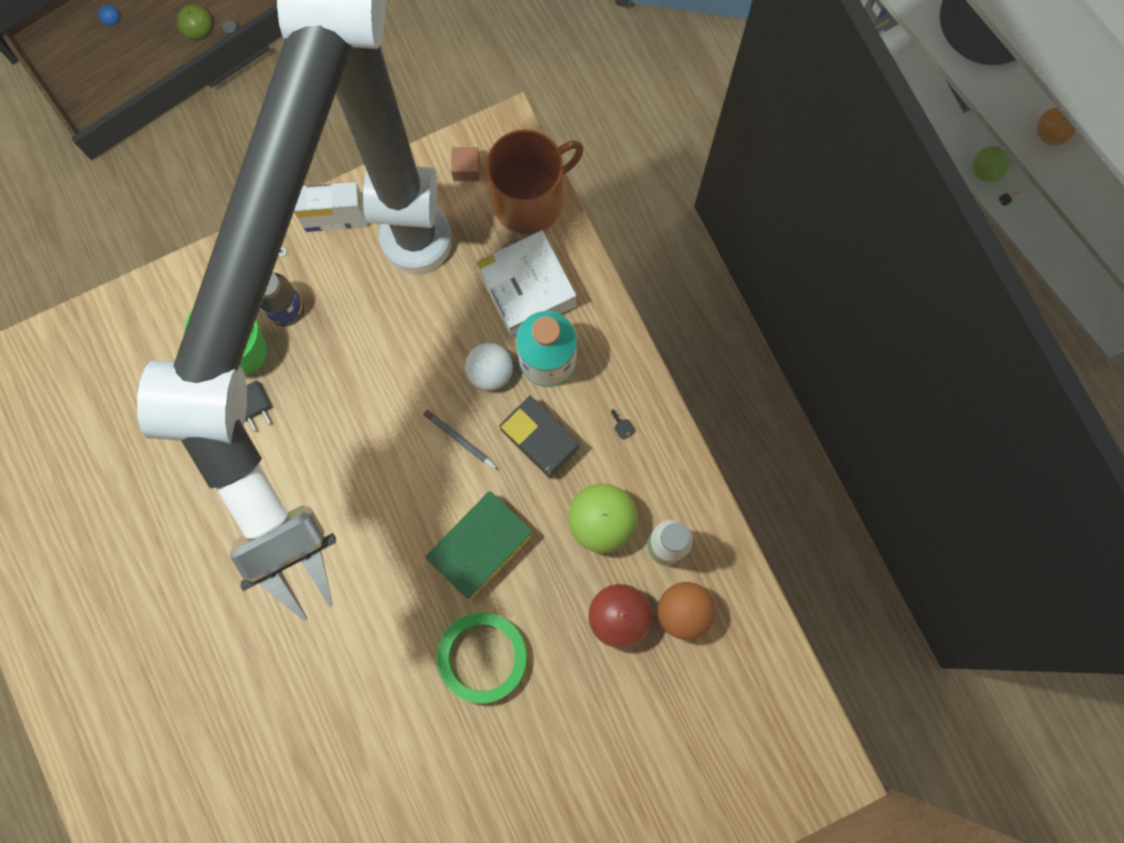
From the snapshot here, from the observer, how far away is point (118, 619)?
1494mm

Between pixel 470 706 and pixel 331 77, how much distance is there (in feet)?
2.52

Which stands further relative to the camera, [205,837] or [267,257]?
[205,837]

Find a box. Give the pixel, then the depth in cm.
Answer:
(331,207), 150.3 cm

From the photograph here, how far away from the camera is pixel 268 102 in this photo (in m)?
1.00

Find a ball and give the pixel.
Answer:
(687,611)

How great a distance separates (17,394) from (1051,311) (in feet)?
6.08

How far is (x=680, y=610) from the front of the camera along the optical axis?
1.43m

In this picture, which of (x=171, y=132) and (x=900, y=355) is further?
(x=171, y=132)

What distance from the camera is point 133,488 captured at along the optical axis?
1522mm

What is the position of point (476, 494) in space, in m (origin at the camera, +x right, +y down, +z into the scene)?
(-0.103, 0.087, 1.519)

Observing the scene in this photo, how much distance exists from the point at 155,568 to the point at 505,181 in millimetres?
634

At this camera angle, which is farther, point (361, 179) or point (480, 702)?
point (361, 179)

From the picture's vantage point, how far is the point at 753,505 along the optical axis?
2.38 meters

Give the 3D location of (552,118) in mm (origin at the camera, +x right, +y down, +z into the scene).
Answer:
(-20, -603, 2524)

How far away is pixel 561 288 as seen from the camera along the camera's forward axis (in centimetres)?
151.4

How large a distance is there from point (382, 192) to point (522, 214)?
216 millimetres

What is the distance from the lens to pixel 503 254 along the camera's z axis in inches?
59.91

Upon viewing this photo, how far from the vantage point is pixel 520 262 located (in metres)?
1.52
